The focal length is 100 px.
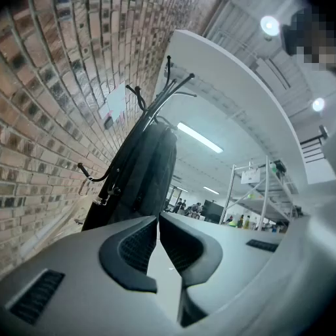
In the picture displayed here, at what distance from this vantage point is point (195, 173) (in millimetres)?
4052

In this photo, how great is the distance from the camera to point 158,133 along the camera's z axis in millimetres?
252

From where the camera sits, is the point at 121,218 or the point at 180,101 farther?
the point at 180,101

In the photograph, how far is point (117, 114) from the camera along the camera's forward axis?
2.412 feet

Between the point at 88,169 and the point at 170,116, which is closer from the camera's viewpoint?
the point at 88,169

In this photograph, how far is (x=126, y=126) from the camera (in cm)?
107.8

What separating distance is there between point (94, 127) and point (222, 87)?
1817mm

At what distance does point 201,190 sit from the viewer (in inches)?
175.17

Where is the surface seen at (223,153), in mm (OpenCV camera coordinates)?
(1630, -419, 2694)

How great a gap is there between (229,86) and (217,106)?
418 mm

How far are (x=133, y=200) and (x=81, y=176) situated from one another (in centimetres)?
75.6

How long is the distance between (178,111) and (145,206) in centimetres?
227.0

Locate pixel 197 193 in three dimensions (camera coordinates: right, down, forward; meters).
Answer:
(1.382, 1.160, 4.443)

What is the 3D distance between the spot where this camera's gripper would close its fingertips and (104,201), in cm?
25.4

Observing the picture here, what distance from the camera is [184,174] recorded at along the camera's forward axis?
4165 mm

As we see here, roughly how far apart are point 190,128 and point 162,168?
5.957 feet

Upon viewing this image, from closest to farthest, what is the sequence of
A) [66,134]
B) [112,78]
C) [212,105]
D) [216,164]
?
1. [66,134]
2. [112,78]
3. [212,105]
4. [216,164]

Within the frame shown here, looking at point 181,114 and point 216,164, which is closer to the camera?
point 181,114

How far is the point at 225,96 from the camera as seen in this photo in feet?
4.342

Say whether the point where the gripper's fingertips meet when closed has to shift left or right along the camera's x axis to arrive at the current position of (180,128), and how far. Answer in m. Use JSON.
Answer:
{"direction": "right", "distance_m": 0.270}

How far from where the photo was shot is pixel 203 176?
4.072 meters

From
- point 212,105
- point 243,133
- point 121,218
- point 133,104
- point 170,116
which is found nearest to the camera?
point 121,218

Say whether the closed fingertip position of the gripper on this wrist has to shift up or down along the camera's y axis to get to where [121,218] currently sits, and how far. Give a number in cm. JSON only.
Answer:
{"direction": "down", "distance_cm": 6.4}

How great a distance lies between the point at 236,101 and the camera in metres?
1.323

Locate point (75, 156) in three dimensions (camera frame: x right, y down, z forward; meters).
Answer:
(-0.579, -0.071, 0.465)

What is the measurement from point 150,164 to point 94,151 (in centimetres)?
73.1

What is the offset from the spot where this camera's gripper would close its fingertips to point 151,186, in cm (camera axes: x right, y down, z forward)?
(-3.3, -1.1, 10.4)
